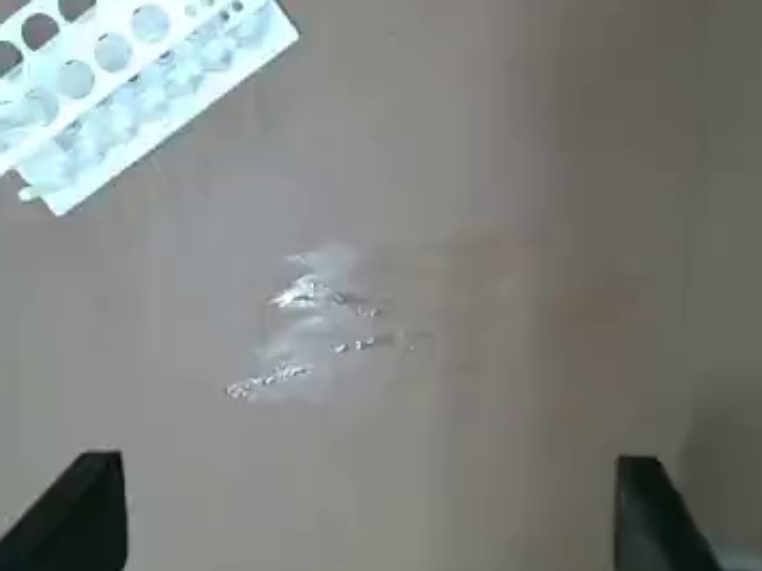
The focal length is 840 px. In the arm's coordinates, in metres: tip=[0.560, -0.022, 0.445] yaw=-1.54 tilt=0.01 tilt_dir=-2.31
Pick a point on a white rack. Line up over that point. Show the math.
White rack: at (162, 20)
Spot straight below the gripper: (412, 184)
Gap right in the picture: about -0.143 m
Gap up in the picture: about 0.108 m
Picture right, in the arm's axes = (cos(yaw), sin(yaw)) = (cos(-1.54), sin(-1.54)) = (0.031, -1.000)
Picture up, in the arm's axes = (-sin(yaw), cos(yaw)) = (1.000, 0.031)
Move = gap right * picture right + gap up * picture up = -0.143 * (0.031, -1.000) + 0.108 * (1.000, 0.031) = (0.104, 0.146) m
Target = tip + move = (0.560, -0.022) + (0.104, 0.146) = (0.664, 0.124) m
Length of the move = sqrt(0.104^2 + 0.146^2) = 0.179 m
Lined up before the move (within 0.02 m)? 0.179 >= 0.02, so no
